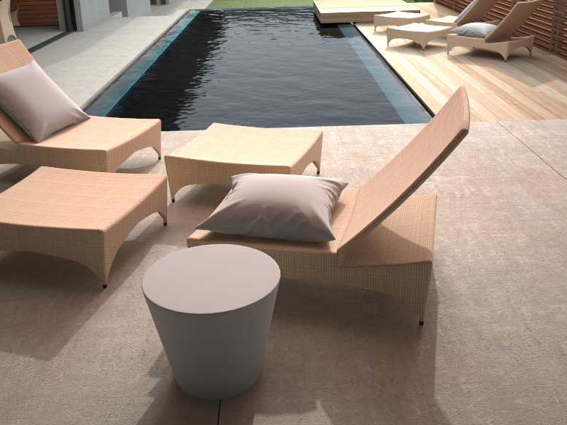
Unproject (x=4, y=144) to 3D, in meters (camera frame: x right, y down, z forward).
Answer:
(-1.82, -0.44, 4.19)

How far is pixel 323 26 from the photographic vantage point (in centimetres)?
1266

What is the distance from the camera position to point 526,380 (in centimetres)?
234

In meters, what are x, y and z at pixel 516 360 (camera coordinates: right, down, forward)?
(0.85, 0.54, 2.44)

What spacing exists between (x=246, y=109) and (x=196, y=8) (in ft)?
53.0

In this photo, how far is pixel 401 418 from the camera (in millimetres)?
2183

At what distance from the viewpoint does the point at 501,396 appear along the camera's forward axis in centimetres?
227

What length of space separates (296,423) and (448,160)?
2689 millimetres

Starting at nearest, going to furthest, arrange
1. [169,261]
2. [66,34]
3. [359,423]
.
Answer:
[359,423] → [169,261] → [66,34]

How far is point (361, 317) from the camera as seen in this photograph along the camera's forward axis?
2.72 m

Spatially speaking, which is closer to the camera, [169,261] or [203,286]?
[203,286]

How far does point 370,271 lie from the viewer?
8.54ft

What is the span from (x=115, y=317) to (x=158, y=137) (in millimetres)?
1973

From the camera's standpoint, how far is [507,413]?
219 cm

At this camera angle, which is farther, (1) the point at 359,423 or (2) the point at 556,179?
(2) the point at 556,179

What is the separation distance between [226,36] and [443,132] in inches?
384

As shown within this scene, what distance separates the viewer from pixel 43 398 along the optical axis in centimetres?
232

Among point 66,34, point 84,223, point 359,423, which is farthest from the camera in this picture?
point 66,34

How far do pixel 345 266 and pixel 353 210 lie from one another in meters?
0.42

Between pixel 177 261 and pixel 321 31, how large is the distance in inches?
408

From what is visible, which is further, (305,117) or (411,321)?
(305,117)

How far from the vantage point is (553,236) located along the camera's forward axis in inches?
131

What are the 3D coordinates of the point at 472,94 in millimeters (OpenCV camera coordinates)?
(2128, -1327, 7229)
